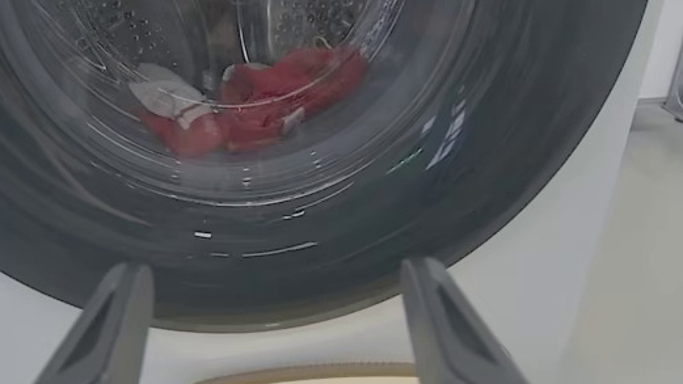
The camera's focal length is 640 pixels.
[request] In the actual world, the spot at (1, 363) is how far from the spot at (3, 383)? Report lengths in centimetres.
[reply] 2.1
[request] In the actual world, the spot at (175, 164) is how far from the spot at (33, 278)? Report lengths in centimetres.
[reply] 12.4
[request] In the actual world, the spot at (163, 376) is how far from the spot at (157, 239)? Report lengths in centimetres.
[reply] 15.1
